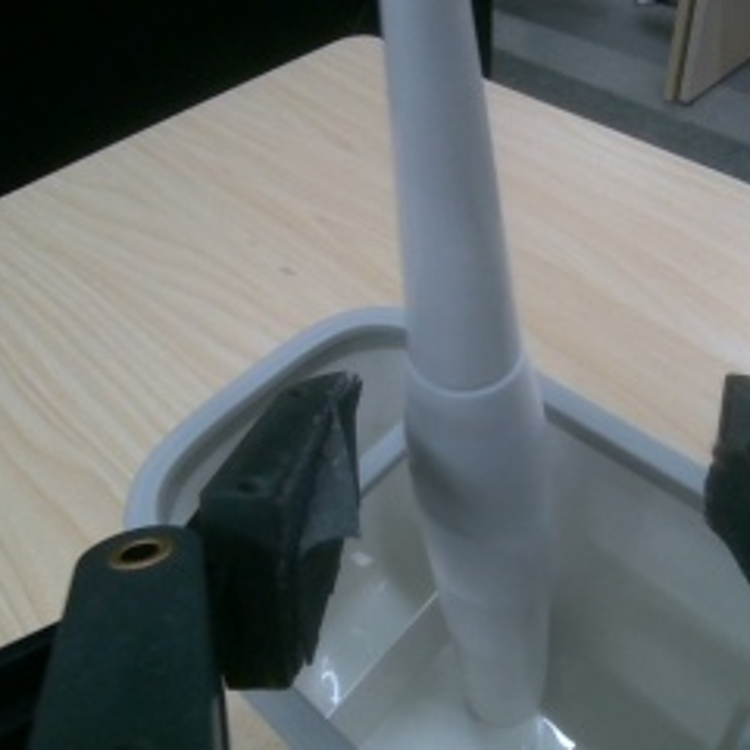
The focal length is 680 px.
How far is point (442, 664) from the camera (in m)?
0.21
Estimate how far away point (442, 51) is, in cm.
6.5
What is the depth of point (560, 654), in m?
0.21
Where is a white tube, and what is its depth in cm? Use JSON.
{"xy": [476, 429], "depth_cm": 9.4}
